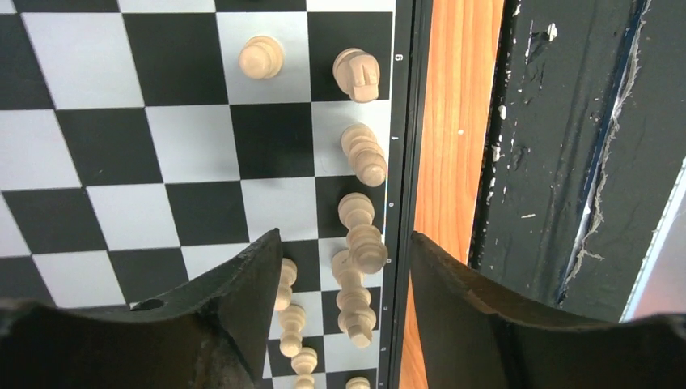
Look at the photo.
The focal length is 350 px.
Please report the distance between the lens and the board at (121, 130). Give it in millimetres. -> 151 mm
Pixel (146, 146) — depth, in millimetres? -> 155 mm
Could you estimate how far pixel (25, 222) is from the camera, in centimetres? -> 16.6 cm
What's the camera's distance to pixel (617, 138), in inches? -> 7.7 in
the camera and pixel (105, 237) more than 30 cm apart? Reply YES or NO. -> NO
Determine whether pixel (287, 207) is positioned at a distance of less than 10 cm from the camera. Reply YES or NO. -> NO
